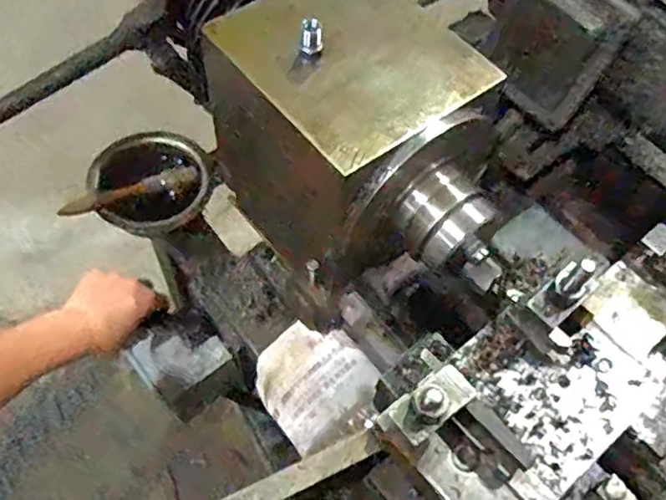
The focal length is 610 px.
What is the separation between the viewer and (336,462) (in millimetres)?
408

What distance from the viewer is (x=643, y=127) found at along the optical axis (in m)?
0.621

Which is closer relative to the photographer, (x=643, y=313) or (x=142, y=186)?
(x=643, y=313)

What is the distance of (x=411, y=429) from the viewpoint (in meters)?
0.370

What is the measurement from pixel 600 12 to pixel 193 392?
569 mm

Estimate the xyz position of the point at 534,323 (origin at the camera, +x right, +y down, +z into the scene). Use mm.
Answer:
(144, 52, 436)

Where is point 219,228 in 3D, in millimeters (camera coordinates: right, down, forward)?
(-127, -24, 683)

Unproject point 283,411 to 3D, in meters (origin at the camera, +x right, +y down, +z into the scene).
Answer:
(-0.051, 0.166, 0.627)

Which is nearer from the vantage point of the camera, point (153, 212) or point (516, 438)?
point (516, 438)

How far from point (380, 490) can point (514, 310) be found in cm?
15.9

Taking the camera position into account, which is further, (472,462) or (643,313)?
(643,313)

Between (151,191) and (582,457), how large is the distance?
0.509 meters

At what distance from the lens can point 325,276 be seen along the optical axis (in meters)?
0.537

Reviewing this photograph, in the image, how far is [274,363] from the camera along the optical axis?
0.640 metres

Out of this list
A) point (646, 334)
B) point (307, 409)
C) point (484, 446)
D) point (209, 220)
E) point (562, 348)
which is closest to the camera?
point (484, 446)

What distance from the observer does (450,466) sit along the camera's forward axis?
0.396m

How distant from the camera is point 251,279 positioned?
685mm

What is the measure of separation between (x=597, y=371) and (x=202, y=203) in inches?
17.21

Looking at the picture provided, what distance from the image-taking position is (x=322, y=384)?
609mm

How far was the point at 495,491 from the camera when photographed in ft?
1.287

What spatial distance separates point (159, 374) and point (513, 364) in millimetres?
409

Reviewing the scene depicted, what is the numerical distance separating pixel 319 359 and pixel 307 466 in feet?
0.687

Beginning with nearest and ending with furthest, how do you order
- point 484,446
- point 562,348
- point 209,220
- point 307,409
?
point 484,446, point 562,348, point 307,409, point 209,220
